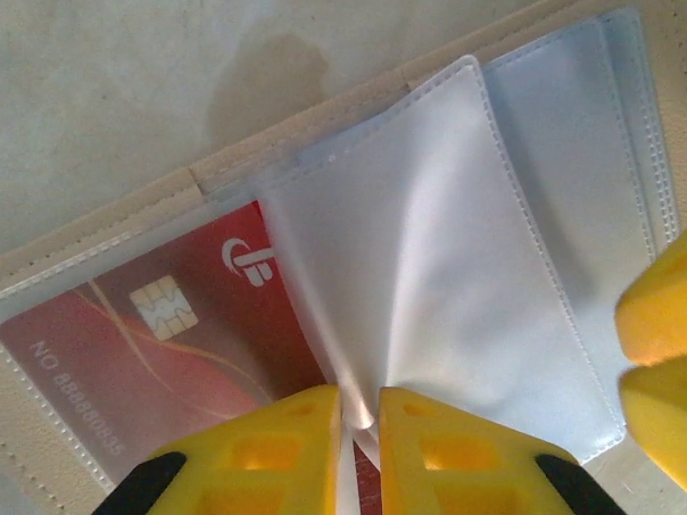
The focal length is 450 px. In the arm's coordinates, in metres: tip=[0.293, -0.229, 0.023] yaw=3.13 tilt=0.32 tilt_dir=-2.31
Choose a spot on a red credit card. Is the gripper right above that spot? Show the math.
Red credit card: pixel (183, 339)
Where the gripper would land: (360, 409)
Gap right in the picture ≈ -0.035 m
Gap up in the picture ≈ 0.017 m
Picture right, in the arm's axes = (cos(yaw), sin(yaw)) = (cos(3.13), sin(3.13)) = (-1.000, 0.012)
Picture up, in the arm's axes = (-sin(yaw), cos(yaw)) = (-0.012, -1.000)
Move = gap right × picture right + gap up × picture up = -0.035 × (-1.000, 0.012) + 0.017 × (-0.012, -1.000) = (0.035, -0.017) m
New position = tip + move = (0.293, -0.229) + (0.035, -0.017) = (0.328, -0.246) m
Distance to move = √(0.035² + (-0.017)²) = 0.039 m
Lined up (within 0.02 m)? 0.039 ≥ 0.02, so no
